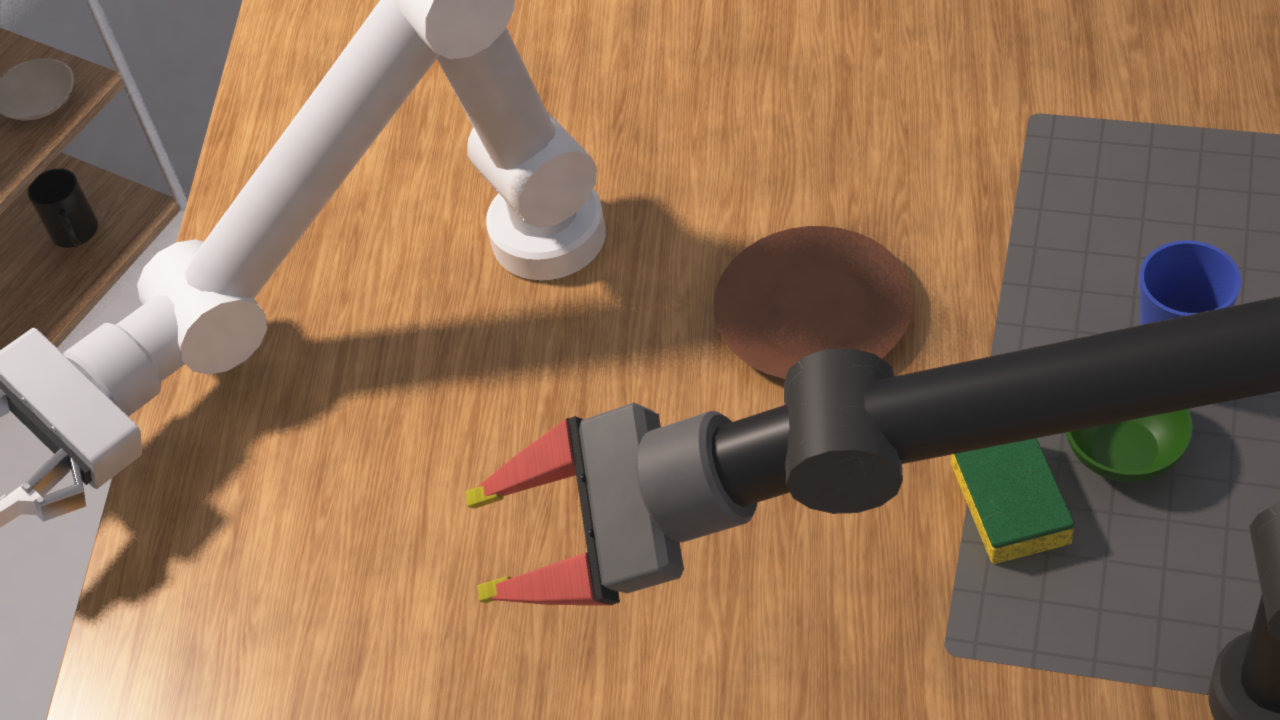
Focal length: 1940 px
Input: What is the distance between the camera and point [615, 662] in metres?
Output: approximately 1.4 meters
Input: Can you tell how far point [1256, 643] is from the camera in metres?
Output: approximately 1.3 meters
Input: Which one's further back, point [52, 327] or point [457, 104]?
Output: point [52, 327]
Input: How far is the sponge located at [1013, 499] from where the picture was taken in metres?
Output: approximately 1.4 meters
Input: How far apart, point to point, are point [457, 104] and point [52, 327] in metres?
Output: approximately 1.4 meters
